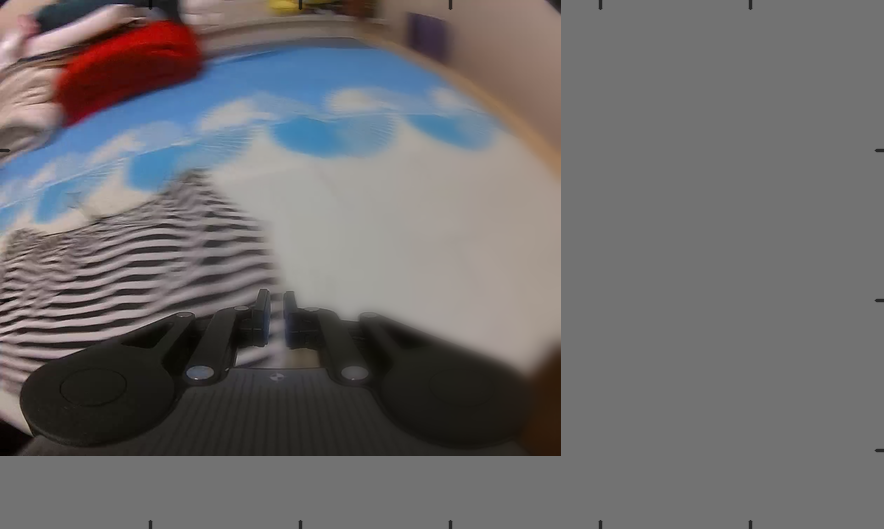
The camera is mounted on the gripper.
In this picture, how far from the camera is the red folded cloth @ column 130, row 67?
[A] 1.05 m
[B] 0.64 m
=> [B] 0.64 m
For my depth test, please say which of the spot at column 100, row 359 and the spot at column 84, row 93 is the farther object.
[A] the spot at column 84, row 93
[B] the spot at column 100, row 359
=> [A] the spot at column 84, row 93
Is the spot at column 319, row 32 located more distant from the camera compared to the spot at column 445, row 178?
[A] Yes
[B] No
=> [A] Yes
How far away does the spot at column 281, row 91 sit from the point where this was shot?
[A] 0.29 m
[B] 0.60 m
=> [B] 0.60 m
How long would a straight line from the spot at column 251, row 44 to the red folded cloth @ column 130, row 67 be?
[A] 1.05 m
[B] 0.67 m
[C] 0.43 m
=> [B] 0.67 m
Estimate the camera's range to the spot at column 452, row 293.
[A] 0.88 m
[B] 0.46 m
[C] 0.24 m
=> [C] 0.24 m
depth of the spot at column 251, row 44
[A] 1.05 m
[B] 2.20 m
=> [A] 1.05 m
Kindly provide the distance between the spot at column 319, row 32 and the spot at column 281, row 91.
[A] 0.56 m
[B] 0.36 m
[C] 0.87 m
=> [C] 0.87 m
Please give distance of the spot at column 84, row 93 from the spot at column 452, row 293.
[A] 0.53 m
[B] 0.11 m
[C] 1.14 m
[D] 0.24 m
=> [C] 1.14 m
